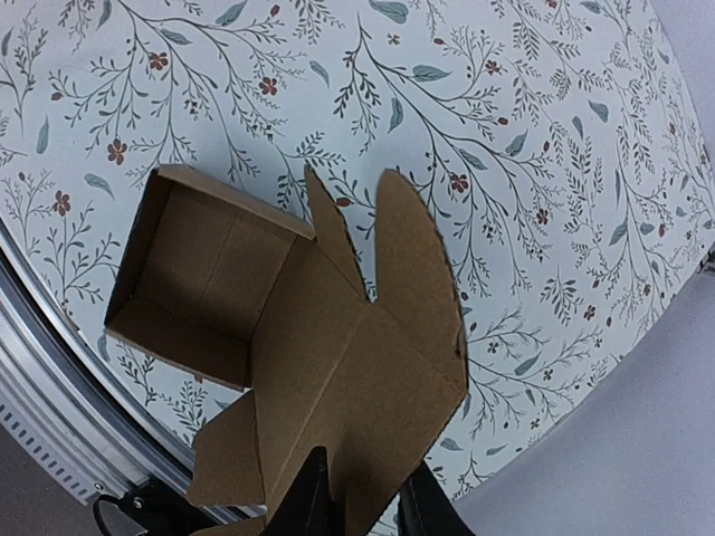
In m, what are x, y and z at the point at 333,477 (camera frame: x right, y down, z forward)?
(-0.007, 0.058, 0.093)

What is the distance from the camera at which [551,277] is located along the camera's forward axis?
1.081 ft

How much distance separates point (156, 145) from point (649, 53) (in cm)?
51.8

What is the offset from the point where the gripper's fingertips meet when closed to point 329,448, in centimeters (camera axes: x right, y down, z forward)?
(-1.0, 0.2, 1.2)

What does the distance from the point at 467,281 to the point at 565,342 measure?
146 mm

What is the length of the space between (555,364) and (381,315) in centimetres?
32.4

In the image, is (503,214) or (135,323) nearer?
(135,323)

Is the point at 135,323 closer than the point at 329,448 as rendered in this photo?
No

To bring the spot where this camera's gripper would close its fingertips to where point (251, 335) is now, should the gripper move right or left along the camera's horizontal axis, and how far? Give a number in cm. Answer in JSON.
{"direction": "left", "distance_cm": 8.3}

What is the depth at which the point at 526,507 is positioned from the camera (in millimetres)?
358

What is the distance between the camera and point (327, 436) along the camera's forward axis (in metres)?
0.110

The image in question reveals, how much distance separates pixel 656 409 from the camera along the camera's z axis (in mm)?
349

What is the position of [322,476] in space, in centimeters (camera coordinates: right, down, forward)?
(-0.8, 4.8, 7.7)

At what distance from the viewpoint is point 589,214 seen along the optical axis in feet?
1.069

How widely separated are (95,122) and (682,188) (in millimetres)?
618

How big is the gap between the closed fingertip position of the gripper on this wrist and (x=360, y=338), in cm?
4.0

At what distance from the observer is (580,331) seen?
13.89 inches

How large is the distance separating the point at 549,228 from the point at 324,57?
24.1 centimetres

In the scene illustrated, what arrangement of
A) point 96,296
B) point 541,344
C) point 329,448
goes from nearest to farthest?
point 329,448, point 96,296, point 541,344

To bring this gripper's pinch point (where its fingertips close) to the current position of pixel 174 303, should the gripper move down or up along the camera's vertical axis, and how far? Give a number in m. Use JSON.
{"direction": "up", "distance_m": 0.025}

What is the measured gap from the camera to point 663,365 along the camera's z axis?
0.388m

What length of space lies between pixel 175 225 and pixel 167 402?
15.1 cm

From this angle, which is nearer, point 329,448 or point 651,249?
point 329,448

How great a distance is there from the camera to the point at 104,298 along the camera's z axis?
254 mm

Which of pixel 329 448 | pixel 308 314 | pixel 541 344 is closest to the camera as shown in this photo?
pixel 329 448

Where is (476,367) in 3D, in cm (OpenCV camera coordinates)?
(10.8, 9.4, 33.2)

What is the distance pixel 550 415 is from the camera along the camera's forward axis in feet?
1.218
